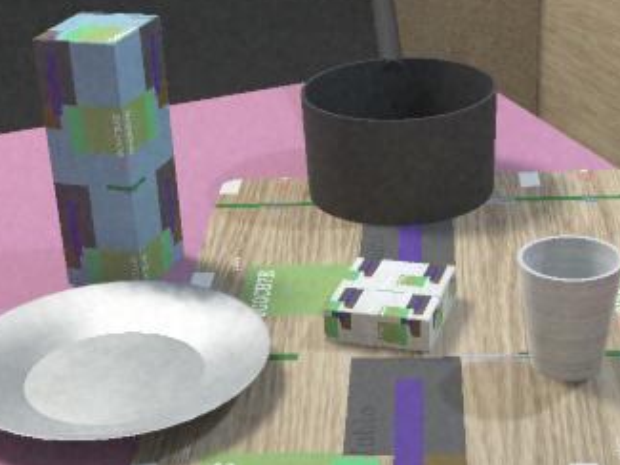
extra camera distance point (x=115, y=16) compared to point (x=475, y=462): 0.22 metres
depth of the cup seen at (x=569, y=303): 0.88 metres
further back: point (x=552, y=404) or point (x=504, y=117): point (x=504, y=117)
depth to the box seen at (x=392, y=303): 0.97 metres
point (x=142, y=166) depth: 1.04 metres
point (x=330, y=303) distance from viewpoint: 0.98 metres
